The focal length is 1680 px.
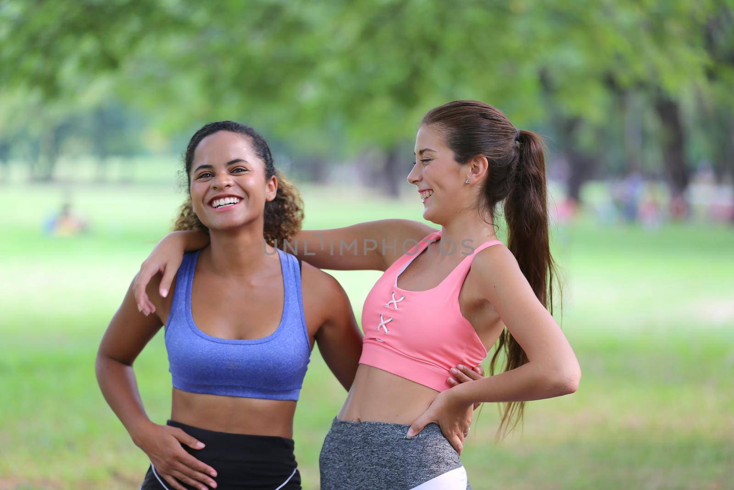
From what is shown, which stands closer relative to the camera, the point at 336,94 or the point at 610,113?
the point at 336,94

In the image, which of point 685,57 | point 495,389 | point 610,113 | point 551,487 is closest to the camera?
point 495,389

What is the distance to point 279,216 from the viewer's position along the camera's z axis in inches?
259

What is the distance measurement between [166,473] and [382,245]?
122cm

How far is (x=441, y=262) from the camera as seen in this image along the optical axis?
5512 millimetres

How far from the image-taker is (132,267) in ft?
109

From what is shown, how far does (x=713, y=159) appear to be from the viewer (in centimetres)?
7831

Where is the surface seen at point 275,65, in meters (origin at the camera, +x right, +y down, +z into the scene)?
(-1.06, -2.07, 19.44)

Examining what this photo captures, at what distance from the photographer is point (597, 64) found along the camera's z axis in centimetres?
2309

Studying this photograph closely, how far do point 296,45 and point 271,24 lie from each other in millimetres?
457

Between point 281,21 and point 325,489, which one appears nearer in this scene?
point 325,489

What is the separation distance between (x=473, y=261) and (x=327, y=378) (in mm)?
11839

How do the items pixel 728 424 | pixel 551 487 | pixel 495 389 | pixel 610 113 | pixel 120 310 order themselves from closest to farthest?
pixel 495 389, pixel 120 310, pixel 551 487, pixel 728 424, pixel 610 113

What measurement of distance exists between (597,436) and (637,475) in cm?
180

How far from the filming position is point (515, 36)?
1923cm

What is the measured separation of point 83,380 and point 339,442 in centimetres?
1069

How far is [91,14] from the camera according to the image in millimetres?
15258

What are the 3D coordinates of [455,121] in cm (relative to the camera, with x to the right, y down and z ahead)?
(29, -40, 547)

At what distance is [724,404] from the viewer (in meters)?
14.2

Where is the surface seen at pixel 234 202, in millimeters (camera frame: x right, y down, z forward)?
(-450, -145, 5707)

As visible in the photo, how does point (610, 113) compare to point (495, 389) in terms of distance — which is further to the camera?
point (610, 113)

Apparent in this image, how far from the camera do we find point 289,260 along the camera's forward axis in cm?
601

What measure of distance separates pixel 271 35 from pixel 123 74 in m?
8.24
